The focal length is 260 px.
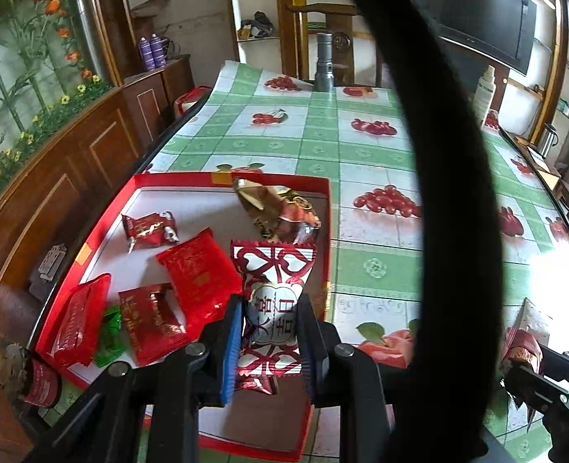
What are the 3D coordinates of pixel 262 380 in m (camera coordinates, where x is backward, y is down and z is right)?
(-0.150, 0.099, -0.014)

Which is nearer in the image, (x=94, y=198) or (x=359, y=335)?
(x=359, y=335)

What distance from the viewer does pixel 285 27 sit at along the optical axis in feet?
3.564

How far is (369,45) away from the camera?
3.938ft

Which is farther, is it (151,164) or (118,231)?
(151,164)

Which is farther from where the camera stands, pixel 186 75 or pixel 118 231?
pixel 186 75

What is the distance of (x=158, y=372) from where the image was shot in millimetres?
67

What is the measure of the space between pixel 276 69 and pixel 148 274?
1.487 m

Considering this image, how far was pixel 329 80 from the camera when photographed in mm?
531

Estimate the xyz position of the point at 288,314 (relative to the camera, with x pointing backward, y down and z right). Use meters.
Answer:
(-0.107, 0.036, 0.002)

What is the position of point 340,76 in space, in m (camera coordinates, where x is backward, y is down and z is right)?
(-0.988, -0.698, 0.264)

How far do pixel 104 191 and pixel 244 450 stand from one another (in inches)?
47.98

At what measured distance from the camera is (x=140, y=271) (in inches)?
9.07

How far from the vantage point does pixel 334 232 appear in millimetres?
264

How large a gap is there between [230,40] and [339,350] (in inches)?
66.34

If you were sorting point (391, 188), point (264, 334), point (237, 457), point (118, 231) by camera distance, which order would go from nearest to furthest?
1. point (264, 334)
2. point (237, 457)
3. point (118, 231)
4. point (391, 188)

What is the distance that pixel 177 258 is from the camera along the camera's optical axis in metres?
0.216

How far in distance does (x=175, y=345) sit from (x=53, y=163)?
970 mm

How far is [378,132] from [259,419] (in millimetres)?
449

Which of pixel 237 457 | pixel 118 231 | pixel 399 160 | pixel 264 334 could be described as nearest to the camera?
pixel 264 334

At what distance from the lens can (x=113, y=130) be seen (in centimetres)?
98.1

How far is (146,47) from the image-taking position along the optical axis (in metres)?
0.975

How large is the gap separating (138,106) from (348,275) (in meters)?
1.397
